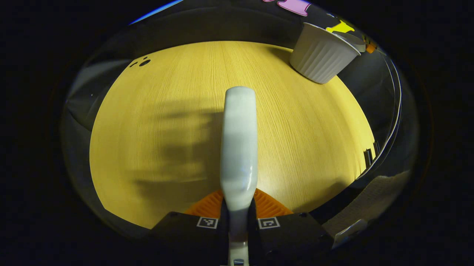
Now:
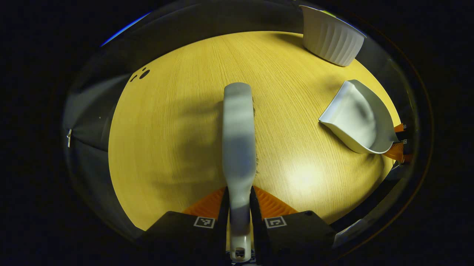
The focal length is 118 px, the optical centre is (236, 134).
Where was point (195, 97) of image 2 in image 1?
[185, 92]
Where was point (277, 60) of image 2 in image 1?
[261, 71]
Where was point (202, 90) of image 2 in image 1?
[192, 87]
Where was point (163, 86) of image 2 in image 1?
[158, 78]
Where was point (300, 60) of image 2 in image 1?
[282, 74]
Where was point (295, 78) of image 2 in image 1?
[272, 89]
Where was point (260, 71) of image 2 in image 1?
[244, 79]
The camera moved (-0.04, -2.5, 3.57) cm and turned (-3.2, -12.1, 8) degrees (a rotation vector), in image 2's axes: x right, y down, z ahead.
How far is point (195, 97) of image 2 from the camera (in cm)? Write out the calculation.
Same point in image 1: (185, 92)
Lens distortion: too large to triangulate
Depth ~ 19.6 cm
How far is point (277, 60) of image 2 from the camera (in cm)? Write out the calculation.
Same point in image 1: (261, 71)
Lens distortion: too large to triangulate
Depth ~ 20.5 cm
